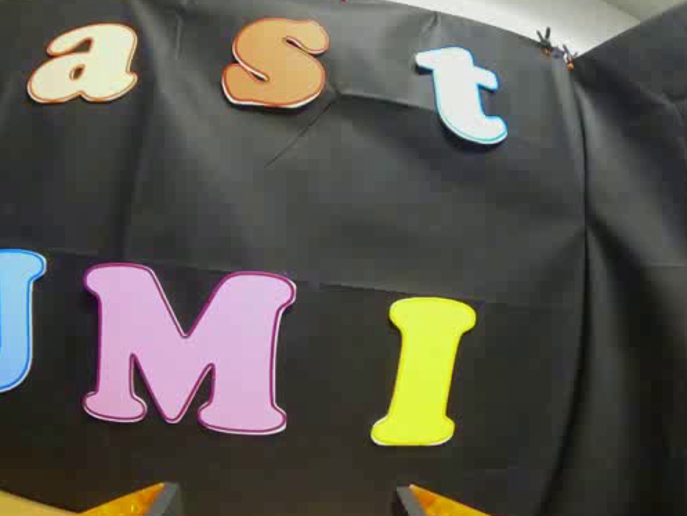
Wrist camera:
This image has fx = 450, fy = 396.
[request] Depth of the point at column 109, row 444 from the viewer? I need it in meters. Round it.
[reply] ~0.65 m
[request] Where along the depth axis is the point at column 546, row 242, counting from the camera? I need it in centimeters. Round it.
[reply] ~86 cm
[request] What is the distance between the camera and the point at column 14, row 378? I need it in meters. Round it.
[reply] ~0.61 m
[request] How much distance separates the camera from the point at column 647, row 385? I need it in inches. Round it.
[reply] ~27 in
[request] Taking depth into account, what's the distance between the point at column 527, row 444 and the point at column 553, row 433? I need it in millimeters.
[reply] ~73 mm
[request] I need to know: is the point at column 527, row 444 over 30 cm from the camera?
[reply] yes
